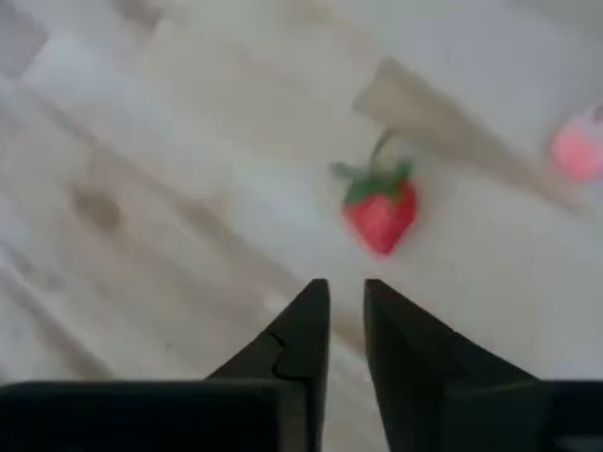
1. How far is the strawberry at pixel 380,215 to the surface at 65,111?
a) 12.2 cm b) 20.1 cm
b)
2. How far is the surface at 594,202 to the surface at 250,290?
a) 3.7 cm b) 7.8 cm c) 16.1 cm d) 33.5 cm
c)
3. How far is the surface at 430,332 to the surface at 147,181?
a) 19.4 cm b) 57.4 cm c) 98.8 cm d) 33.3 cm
a)
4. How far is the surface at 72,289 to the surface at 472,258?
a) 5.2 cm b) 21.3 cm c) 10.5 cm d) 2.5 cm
b)
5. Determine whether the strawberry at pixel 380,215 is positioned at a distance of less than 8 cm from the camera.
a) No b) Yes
a)
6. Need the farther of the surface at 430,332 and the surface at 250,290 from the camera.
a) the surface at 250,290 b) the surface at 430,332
a)
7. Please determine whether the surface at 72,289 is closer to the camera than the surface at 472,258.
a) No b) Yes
a)
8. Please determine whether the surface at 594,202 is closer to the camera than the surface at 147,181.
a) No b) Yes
b)
